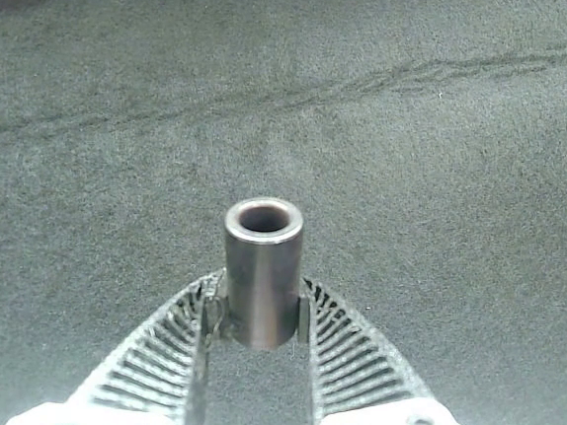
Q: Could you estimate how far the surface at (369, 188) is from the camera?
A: Approx. 22.4 centimetres
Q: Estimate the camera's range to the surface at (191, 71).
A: Approx. 23.5 centimetres
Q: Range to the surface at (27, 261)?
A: Approx. 18.8 centimetres
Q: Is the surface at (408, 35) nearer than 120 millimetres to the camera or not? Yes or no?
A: No
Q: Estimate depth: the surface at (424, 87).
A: Approx. 25.2 centimetres
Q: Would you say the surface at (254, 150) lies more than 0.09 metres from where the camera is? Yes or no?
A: Yes
